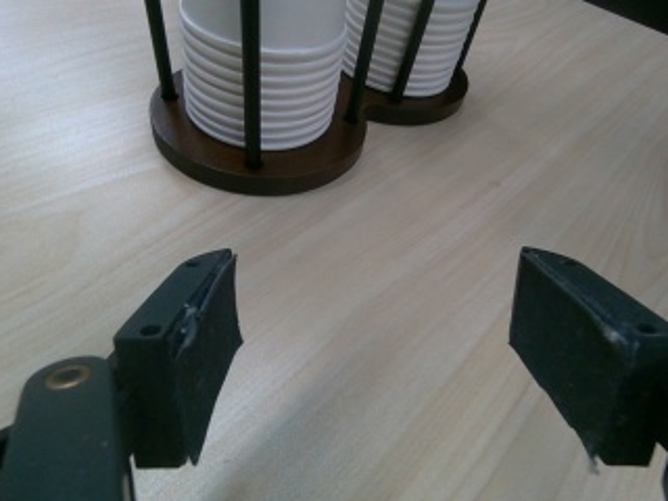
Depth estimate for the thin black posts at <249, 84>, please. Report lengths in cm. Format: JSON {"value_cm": 16.8}
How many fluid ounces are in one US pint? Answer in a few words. 16 fluid ounces
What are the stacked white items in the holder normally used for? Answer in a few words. Holding drinks
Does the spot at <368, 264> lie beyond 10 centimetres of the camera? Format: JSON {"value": true}
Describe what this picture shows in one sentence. Two dark gripper jaws reach over a light wood-grain surface, with stacks of white cups in a dark holder behind them.
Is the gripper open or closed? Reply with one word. Open
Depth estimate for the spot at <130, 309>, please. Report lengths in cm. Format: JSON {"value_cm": 15.5}
